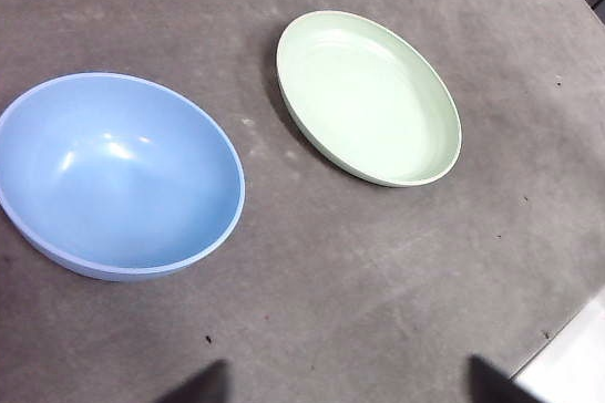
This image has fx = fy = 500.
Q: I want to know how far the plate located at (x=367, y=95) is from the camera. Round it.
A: I'd say 20 inches.
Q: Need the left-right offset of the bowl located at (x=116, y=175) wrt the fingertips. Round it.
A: Roughly 6 inches left for the bowl.
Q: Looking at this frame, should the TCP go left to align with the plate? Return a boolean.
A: false
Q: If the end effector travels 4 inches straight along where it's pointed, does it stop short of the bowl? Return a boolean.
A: true
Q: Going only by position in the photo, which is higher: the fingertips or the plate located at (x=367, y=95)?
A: The plate located at (x=367, y=95) is higher in the photo.
